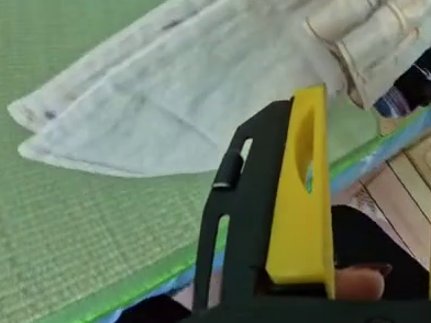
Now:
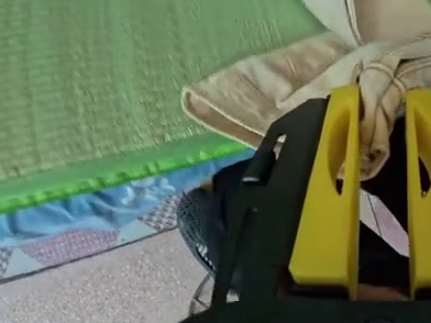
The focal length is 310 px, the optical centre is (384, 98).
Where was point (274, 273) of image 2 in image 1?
on the gripper
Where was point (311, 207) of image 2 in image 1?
moved
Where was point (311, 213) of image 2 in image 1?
moved
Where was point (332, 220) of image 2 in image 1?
moved
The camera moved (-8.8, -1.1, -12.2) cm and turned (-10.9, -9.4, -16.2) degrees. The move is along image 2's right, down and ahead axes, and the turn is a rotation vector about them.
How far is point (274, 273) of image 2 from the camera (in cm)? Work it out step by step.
In image 1: it moves with the camera, so can't triangulate
Depth ≈ 6.1 cm
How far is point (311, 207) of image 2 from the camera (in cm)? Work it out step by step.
In image 1: it moved, so can't triangulate
Depth ≈ 7.6 cm
